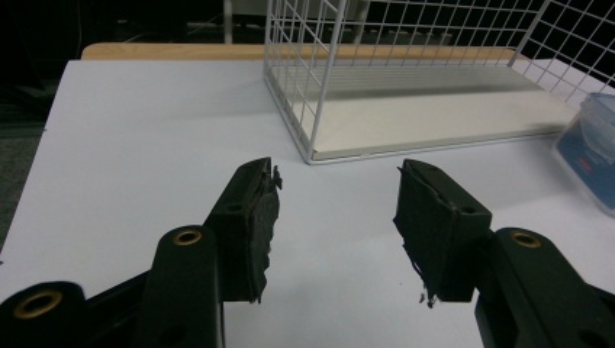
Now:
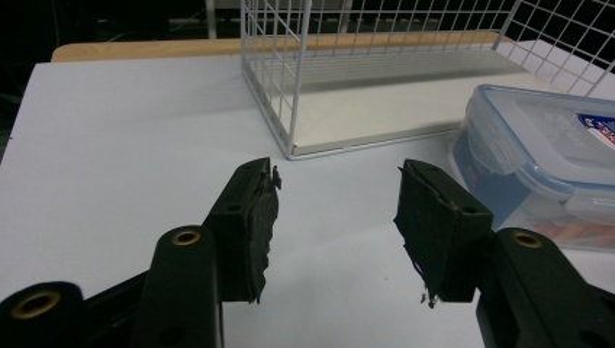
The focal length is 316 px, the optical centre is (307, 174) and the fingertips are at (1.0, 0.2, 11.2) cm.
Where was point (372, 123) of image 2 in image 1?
[390, 133]
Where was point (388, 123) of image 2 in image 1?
[406, 134]
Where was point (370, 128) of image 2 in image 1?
[388, 137]
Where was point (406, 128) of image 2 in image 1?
[424, 139]
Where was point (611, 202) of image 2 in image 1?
out of view
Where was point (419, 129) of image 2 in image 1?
[436, 141]
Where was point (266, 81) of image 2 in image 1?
[288, 87]
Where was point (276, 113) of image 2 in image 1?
[297, 119]
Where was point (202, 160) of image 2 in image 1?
[223, 161]
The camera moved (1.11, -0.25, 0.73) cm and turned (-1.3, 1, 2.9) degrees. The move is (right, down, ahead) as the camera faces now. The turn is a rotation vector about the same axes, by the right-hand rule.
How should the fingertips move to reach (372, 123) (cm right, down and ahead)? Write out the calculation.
Same point in image 1: (390, 133)
Lens distortion: small
Corrected for the turn = (390, 133) rotated by (1.3, -1, -2.9) degrees = (382, 122)
Disparity in x = 382 - 372 = 10 px
Pixels from centre = 382 - 307 = 75 px
Depth = (focal length * move right - pixels from centre * move ahead) / disparity = (316 * 1.11 - 75 * 0.73) / 10 = (350.76 - 54.75) / 10 = 296.01 / 10 = 29.6 cm
Right of the camera = (x - centre x) * depth / focal length = (372 - 307) * 29.6 / 316 = 6.1 cm
Down from the camera = (y - centre y) * depth / focal length = (123 - 174) * 29.6 / 316 = -4.8 cm
From the fingertips = (right, down, depth) - fingertips = (6.1, -4.8, 29.6) - (1.0, 0.2, 11.2) = (5.1, -5.0, 18.4) cm
Is that point where the fingertips would close? no
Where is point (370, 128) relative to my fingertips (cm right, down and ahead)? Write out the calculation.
Same point in image 1: (388, 137)
Lens distortion: small
Corrected for the turn = (388, 137) rotated by (1.3, -1, -2.9) degrees = (380, 126)
Disparity in x = 380 - 370 = 10 px
Pixels from centre = 380 - 307 = 73 px
Depth = (focal length * move right - pixels from centre * move ahead) / disparity = (316 * 1.11 - 73 * 0.73) / 10 = (350.76 - 53.29) / 10 = 297.47 / 10 = 29.7 cm
Right of the camera = (x - centre x) * depth / focal length = (370 - 307) * 29.7 / 316 = 5.9 cm
Down from the camera = (y - centre y) * depth / focal length = (128 - 174) * 29.7 / 316 = -4.3 cm
From the fingertips = (right, down, depth) - fingertips = (5.9, -4.3, 29.7) - (1.0, 0.2, 11.2) = (4.9, -4.5, 18.5) cm
Is that point where the fingertips would close? no
